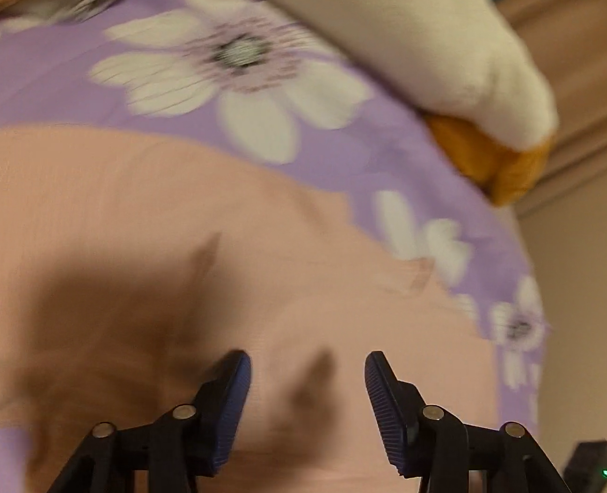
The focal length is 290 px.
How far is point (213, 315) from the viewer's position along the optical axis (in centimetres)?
11.7

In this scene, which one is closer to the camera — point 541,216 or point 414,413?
point 414,413

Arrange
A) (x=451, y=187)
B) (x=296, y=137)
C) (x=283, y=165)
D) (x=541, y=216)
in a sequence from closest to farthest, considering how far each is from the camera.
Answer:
1. (x=283, y=165)
2. (x=296, y=137)
3. (x=451, y=187)
4. (x=541, y=216)

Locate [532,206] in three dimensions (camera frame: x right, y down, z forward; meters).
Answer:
(1.084, -0.232, 1.052)

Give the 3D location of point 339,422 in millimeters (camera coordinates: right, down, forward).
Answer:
(19, 91, 129)

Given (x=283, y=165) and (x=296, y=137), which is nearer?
(x=283, y=165)

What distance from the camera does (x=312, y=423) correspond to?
0.120 meters

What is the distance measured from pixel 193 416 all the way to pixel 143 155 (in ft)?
0.401

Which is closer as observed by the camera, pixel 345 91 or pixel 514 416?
pixel 345 91

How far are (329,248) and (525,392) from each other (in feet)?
1.712

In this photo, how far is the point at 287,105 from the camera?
0.723 feet

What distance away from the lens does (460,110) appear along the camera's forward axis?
0.259 meters

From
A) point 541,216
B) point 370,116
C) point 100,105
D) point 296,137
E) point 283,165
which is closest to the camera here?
point 100,105

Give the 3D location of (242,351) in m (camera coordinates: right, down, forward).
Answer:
(-0.026, 0.044, 0.115)

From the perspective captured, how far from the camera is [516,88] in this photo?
0.653 feet

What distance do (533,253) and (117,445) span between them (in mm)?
1443

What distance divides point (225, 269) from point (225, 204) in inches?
1.44

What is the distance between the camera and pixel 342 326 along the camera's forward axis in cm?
16.0

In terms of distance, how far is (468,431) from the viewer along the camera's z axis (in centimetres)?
6.4

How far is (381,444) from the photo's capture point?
0.137 meters

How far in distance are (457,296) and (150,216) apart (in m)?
0.302

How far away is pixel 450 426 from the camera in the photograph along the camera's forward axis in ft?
0.207
